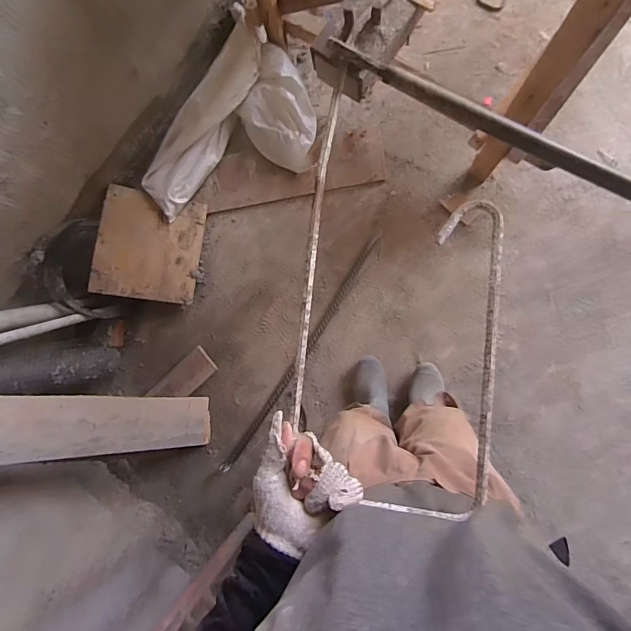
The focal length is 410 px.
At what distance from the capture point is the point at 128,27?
109.8cm

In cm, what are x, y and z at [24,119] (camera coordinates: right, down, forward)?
(-73.1, -49.3, 102.1)

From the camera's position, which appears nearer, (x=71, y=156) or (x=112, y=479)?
(x=71, y=156)

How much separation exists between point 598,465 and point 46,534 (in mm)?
1624

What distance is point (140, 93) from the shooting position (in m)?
1.287

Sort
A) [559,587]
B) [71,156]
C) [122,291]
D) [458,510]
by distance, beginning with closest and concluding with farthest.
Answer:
[559,587] → [458,510] → [71,156] → [122,291]

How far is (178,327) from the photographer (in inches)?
57.58

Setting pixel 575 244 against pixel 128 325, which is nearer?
pixel 575 244

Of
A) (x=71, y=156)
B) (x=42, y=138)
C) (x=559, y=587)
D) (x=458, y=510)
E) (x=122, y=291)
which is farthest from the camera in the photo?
(x=122, y=291)

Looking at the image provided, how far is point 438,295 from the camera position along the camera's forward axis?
4.494 ft

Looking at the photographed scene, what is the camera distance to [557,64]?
80.8 cm

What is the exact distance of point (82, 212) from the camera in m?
1.350

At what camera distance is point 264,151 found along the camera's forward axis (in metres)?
1.450

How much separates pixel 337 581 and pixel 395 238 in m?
1.226

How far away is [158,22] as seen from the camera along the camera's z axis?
1.156 metres

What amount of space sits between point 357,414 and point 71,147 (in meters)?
1.111

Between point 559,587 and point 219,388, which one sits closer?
point 559,587

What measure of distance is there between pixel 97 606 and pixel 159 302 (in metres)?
0.881

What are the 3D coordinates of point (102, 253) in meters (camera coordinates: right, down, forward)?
(-0.722, -0.212, 1.380)

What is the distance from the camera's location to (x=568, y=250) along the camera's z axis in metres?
1.261

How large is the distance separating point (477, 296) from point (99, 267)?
1.276m

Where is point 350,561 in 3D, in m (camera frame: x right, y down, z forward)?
(0.026, 0.187, 0.308)

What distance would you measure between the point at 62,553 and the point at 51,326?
2.148 feet
